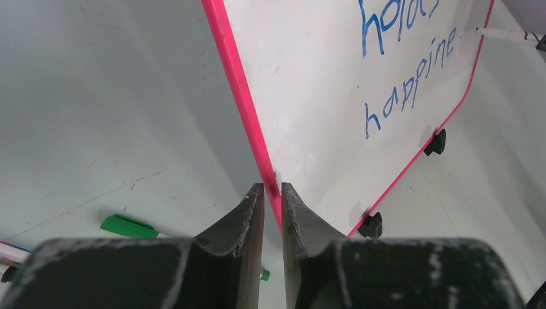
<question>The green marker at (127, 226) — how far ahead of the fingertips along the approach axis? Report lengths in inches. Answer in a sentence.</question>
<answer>I'd say 1 inch.</answer>
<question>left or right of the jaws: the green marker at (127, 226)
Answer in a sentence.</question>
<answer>It's left for the green marker at (127, 226).</answer>
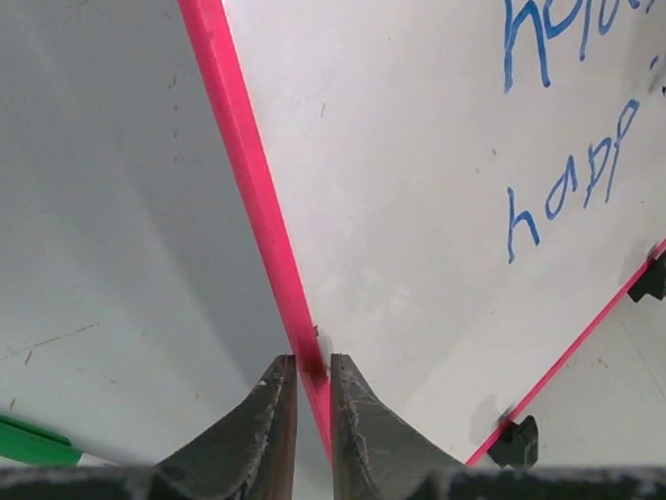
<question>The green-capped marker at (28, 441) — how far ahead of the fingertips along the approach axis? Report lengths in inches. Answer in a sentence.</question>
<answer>I'd say 1 inch.</answer>
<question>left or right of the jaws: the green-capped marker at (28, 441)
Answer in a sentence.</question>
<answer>It's left for the green-capped marker at (28, 441).</answer>
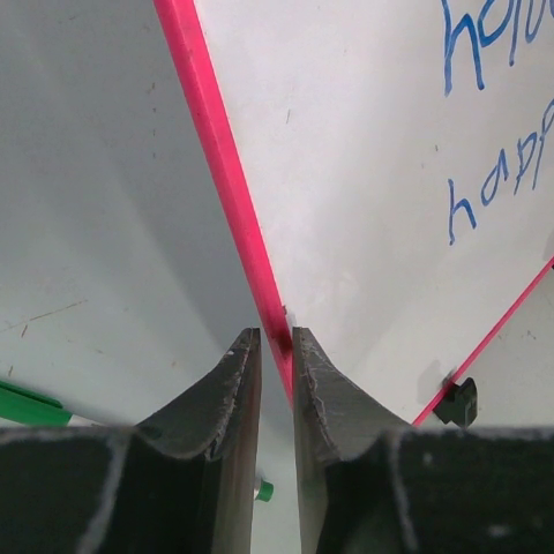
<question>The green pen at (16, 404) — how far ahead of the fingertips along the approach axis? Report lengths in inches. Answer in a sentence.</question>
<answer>I'd say 1 inch.</answer>
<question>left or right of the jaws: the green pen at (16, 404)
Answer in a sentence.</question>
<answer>It's left for the green pen at (16, 404).</answer>
